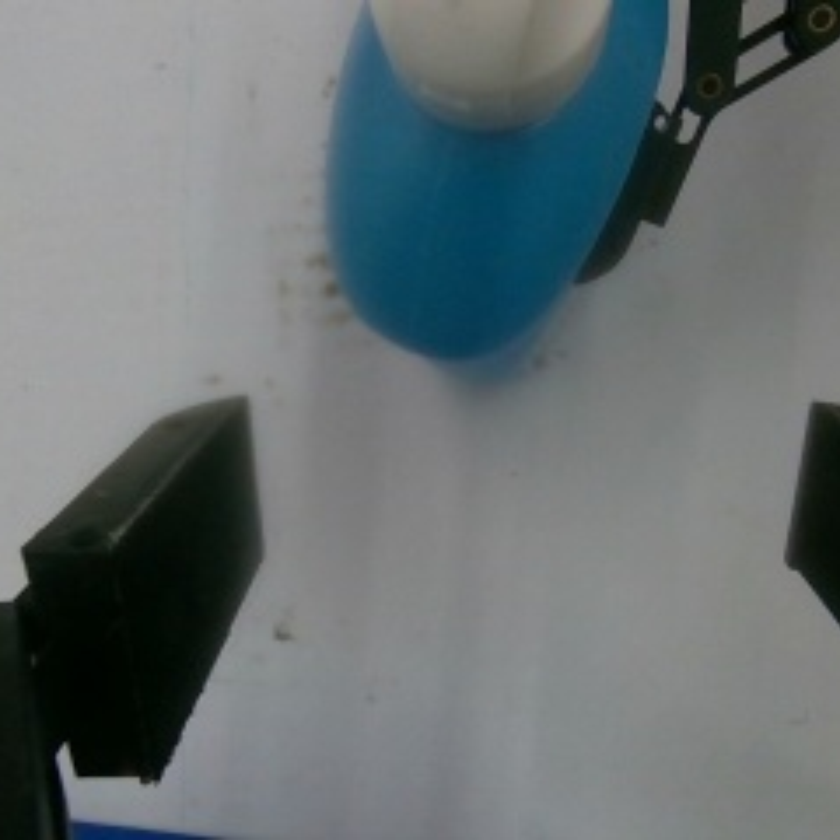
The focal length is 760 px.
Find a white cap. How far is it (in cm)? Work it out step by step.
Location: (491, 57)
Opposite edges: (393, 64), (593, 64)
Apparent size = 593 - 393 = 200 px
Actual size ≈ 2.7 cm
Distance from the camera = focal length * actual size / apparent size = 760 * 2.7 / 200 = 10.3 cm
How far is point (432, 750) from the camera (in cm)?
29.0
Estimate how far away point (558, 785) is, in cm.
28.6
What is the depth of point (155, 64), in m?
0.296
